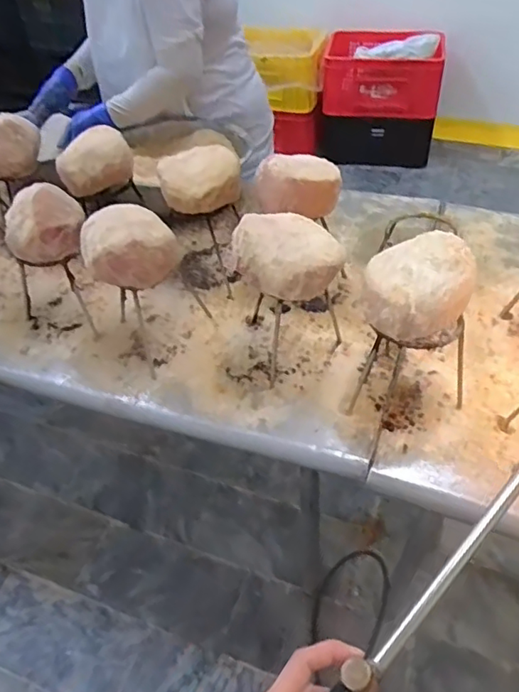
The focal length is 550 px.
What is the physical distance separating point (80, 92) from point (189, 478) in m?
1.115

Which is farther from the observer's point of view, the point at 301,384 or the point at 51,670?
the point at 51,670

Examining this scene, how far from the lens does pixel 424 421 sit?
788 millimetres

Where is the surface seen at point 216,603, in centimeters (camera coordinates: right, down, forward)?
(-10.5, 62.7, 135.0)

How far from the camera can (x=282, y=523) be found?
1533 millimetres

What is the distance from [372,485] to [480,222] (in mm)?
661

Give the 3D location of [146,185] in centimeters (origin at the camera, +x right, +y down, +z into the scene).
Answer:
(-22.8, -32.3, 111.4)

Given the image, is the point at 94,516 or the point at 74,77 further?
the point at 94,516

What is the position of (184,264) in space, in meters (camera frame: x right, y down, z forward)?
(-0.147, -0.160, 1.087)

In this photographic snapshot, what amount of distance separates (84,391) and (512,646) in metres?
1.151

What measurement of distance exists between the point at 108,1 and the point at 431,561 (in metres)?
1.568

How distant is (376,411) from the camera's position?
79.5 centimetres

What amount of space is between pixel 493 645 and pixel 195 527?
78.9 centimetres

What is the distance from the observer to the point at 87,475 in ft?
5.560

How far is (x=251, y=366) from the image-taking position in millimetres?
875

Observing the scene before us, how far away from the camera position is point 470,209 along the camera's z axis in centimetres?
115.7

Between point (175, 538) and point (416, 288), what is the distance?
3.800 feet

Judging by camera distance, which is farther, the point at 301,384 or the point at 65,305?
the point at 65,305

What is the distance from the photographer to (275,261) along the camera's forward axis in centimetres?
69.5

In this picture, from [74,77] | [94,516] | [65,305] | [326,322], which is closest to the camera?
[326,322]

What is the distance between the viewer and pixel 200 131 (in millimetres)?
1298

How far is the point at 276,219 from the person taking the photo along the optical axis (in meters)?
0.751

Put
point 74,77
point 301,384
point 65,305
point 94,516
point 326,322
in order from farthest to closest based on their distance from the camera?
point 94,516 > point 74,77 > point 65,305 > point 326,322 > point 301,384
